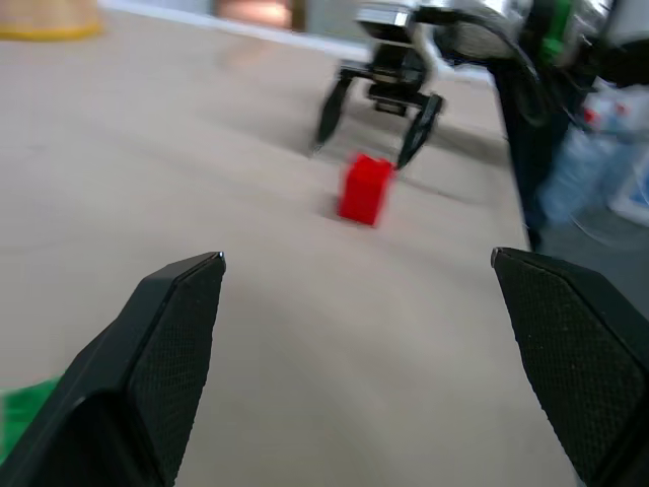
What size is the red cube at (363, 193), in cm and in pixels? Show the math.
Physical size ≈ 4.4 cm
Edges: (354, 219), (375, 160)
Size in the image = √((375 − 354)² + (219 − 160)²) = 63 px
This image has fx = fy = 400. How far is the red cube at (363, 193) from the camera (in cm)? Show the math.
Distance = focal length × physical size ÷ size in the image = 400 × 4.4 ÷ 63 = 27.9 cm
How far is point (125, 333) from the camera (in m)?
0.064
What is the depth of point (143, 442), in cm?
6.1
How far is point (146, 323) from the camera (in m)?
0.065
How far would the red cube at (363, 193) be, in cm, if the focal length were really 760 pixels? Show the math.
Distance = focal length × physical size ÷ size in the image = 760 × 4.4 ÷ 63 = 53.1 cm
